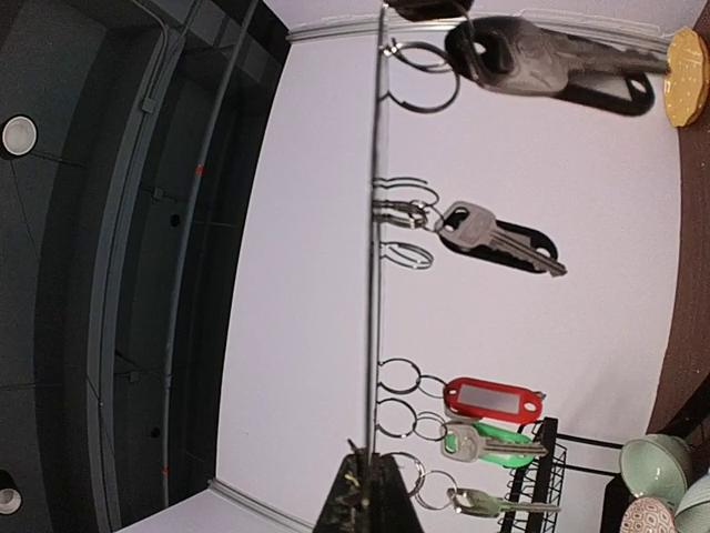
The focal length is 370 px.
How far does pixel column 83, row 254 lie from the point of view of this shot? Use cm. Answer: Approximately 185.7 cm
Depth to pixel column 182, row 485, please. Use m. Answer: Approximately 2.730 m
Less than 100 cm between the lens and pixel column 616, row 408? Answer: Yes
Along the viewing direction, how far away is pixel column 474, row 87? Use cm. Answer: Approximately 69.8 cm
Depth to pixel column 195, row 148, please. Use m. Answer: Approximately 2.667 m
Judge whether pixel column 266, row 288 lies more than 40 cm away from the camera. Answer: Yes
